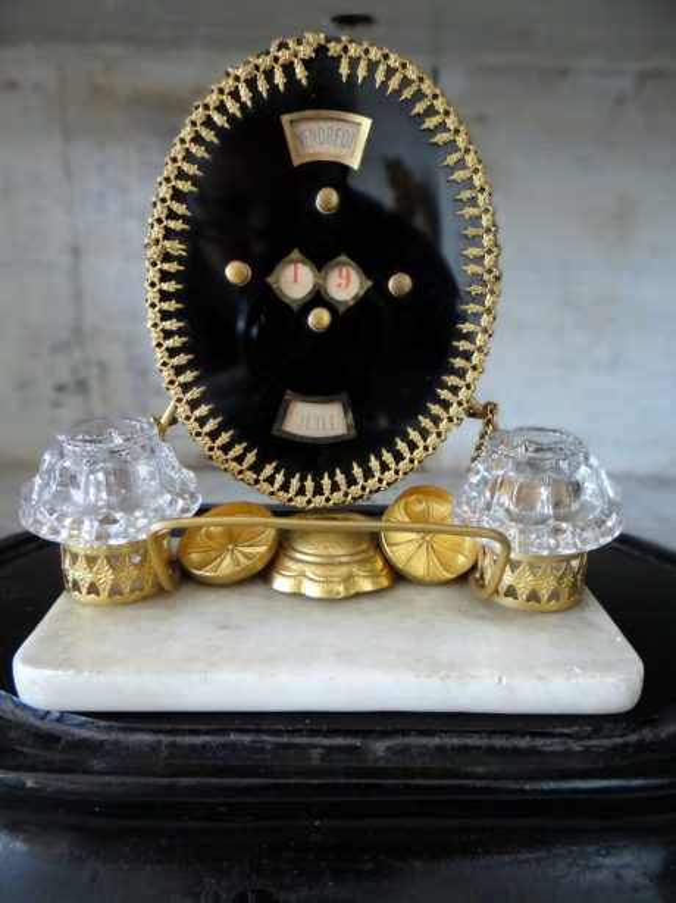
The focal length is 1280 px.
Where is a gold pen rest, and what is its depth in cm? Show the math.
Pixel: (324, 530)
Edges: (150, 533), (509, 544)
Apparent size = sqrt((509 - 150)**2 + (544 - 533)**2) = 359 px
Physical size ~ 9.7 cm
Distance from the camera = focal length * physical size / apparent size = 1280 * 9.7 / 359 = 34.6 cm
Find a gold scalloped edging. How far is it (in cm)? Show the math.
Pixel: (174, 250)
Edges: (315, 506), (324, 38)
Apparent size = sqrt((324 - 315)**2 + (506 - 38)**2) = 468 px
Physical size ~ 12.5 cm
Distance from the camera = focal length * physical size / apparent size = 1280 * 12.5 / 468 = 34.2 cm
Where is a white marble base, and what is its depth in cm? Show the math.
Pixel: (326, 656)
Edges: (18, 652), (639, 661)
Apparent size = sqrt((639 - 18)**2 + (661 - 652)**2) = 621 px
Physical size ~ 16.0 cm
Distance from the camera = focal length * physical size / apparent size = 1280 * 16.0 / 621 = 33.0 cm
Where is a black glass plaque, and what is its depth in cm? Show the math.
Pixel: (321, 269)
Edges: (316, 503), (325, 40)
Apparent size = sqrt((325 - 316)**2 + (503 - 40)**2) = 463 px
Physical size ~ 12.4 cm
Distance from the camera = focal length * physical size / apparent size = 1280 * 12.4 / 463 = 34.3 cm
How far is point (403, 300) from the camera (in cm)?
34.8
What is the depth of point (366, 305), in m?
0.347
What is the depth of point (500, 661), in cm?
33.0
